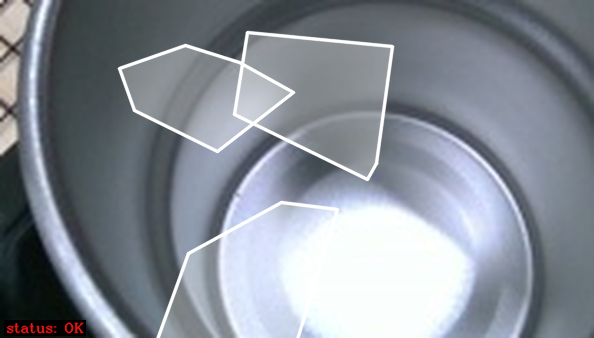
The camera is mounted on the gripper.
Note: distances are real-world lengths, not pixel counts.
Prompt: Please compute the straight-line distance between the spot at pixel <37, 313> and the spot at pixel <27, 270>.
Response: 0.6 cm

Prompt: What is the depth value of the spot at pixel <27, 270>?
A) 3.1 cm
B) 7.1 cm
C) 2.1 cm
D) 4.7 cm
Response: B) 7.1 cm

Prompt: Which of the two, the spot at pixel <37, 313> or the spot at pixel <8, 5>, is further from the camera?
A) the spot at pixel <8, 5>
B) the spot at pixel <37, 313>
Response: A) the spot at pixel <8, 5>

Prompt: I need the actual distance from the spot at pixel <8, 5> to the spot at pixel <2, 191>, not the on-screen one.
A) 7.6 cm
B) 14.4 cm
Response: B) 14.4 cm

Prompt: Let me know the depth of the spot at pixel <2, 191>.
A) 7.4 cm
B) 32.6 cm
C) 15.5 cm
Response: A) 7.4 cm

